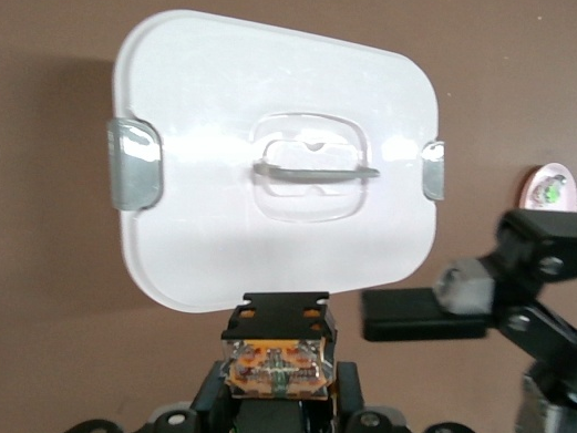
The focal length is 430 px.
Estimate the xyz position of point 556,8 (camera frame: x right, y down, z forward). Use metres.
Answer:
(0.510, -0.396, 0.806)

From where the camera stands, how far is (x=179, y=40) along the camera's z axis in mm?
329

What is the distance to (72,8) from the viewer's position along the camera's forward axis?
1.408 feet

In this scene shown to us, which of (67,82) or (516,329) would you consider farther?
(67,82)

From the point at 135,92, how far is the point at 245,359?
0.246m

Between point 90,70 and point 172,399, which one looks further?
point 172,399

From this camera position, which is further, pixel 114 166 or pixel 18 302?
pixel 18 302

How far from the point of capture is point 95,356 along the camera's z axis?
452mm

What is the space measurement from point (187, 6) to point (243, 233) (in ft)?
0.918

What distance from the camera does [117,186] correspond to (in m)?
0.317

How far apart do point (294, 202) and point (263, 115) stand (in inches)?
3.09

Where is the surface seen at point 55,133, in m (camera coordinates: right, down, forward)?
(-0.224, -0.079, 0.427)

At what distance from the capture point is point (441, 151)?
464 mm

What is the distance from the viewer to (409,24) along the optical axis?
63.4 centimetres

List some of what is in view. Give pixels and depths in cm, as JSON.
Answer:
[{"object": "orange switch", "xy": [279, 357], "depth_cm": 13.0}]

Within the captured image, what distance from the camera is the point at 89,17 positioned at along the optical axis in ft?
1.431

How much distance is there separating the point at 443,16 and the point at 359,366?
552mm

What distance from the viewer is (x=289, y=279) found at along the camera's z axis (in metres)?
0.387
